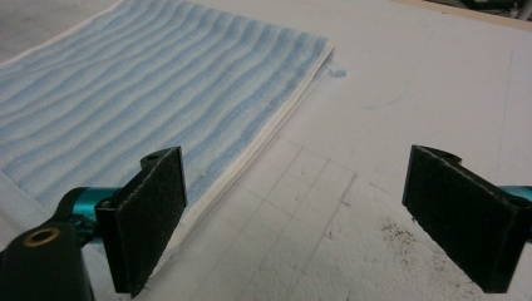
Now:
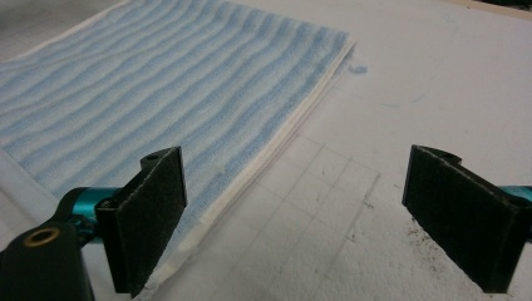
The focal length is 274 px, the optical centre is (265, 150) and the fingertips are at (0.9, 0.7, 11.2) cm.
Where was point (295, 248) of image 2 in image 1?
[274, 246]
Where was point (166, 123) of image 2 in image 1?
[150, 128]
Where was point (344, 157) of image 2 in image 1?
[323, 158]
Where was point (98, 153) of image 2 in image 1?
[82, 158]
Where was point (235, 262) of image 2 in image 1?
[216, 261]
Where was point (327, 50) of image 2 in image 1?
[307, 54]
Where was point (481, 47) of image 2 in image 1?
[455, 50]
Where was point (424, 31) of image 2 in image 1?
[401, 36]
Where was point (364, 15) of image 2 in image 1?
[343, 21]
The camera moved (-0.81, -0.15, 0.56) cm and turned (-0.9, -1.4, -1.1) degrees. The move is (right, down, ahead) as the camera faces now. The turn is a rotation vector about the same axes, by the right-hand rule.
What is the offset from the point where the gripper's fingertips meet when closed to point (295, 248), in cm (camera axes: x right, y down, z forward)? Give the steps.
Same point in image 1: (274, 246)
Lens distortion: small
Corrected for the turn = (274, 246) rotated by (0.9, 1.4, 1.1) degrees = (279, 242)
Disparity in x = 279 - 295 = -16 px
Pixels from centre = 279 - 265 = 14 px
Depth = (focal length * move right - pixels from centre * move ahead) / disparity = (274 * (-0.81) - 14 * 0.56) / (-16) = (-221.94 - 7.84) / (-16) = -229.78 / (-16) = 14.4 cm
Right of the camera = (x - centre x) * depth / focal length = (295 - 265) * 14.4 / 274 = 1.6 cm
Down from the camera = (y - centre y) * depth / focal length = (248 - 150) * 14.4 / 274 = 5.2 cm
Offset = (right, down, depth) - fingertips = (1.6, 5.2, 14.4) - (0.9, 0.7, 11.2) = (0.7, 4.5, 3.2) cm
Between the fingers? no
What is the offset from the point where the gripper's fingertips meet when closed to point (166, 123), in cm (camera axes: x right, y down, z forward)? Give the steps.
Same point in image 1: (150, 128)
Lens distortion: small
Corrected for the turn = (150, 128) rotated by (0.9, 1.4, 1.1) degrees = (158, 122)
Disparity in x = 158 - 166 = -8 px, too small to triangulate
Depth by eye ≈ 20.1 cm
Right of the camera = (x - centre x) * depth / focal length = (166 - 265) * 20.1 / 274 = -7.3 cm
Down from the camera = (y - centre y) * depth / focal length = (123 - 150) * 20.1 / 274 = -2.0 cm
Offset = (right, down, depth) - fingertips = (-7.3, -2.0, 20.1) - (0.9, 0.7, 11.2) = (-8.2, -2.7, 8.9) cm
Between the fingers? no
